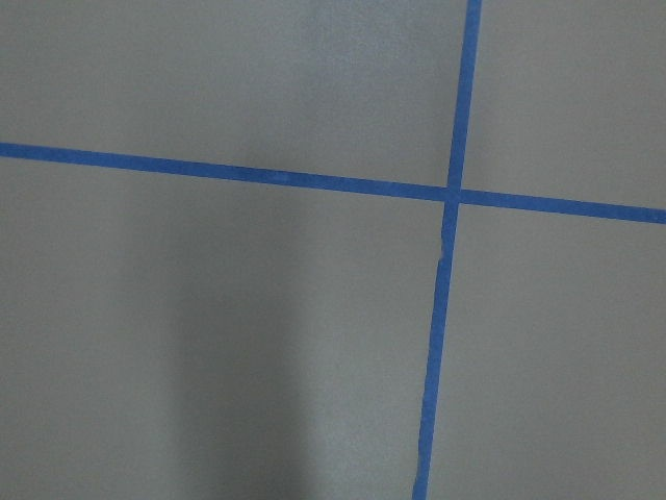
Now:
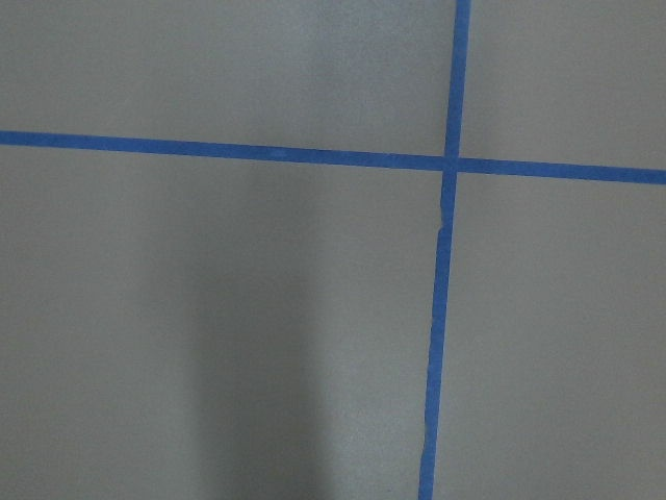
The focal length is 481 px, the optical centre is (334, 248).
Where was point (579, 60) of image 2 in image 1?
[583, 98]
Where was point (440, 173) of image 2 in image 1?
[442, 203]
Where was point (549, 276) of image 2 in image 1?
[548, 312]
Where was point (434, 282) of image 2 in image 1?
[432, 314]
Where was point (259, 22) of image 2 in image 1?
[264, 44]
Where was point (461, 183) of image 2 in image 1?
[463, 214]
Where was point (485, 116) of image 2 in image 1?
[489, 149]
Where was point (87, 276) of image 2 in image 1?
[76, 296]
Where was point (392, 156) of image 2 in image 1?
[394, 186]
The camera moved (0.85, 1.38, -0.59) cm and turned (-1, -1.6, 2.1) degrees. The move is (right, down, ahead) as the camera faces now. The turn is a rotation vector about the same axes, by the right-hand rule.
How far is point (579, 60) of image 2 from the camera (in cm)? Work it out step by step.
In image 1: (583, 98)
Lens distortion: small
With the camera's turn undone = (583, 98) rotated by (1, 1.6, -2.1) degrees = (596, 77)
Parallax in x = 596 - 579 = 17 px
Pixels from centre = 596 - 334 = 262 px
Depth = (focal length · move right - pixels from centre · move ahead) / parallax = (481 · 0.85 - 262 · (-0.59)) / 17 = (408.85 - (-154.58)) / 17 = 563.43 / 17 = 33.1 cm
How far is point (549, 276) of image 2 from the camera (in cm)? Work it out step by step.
In image 1: (548, 312)
Lens distortion: small
With the camera's turn undone = (548, 312) rotated by (1, 1.6, -2.1) degrees = (566, 296)
Parallax in y = 296 - 276 = 20 px
Pixels from centre = 296 - 248 = 48 px
Depth = (focal length · move down - pixels from centre · move ahead) / parallax = (481 · 1.38 - 48 · (-0.59)) / 20 = (663.78 - (-28.32)) / 20 = 692.1 / 20 = 34.6 cm
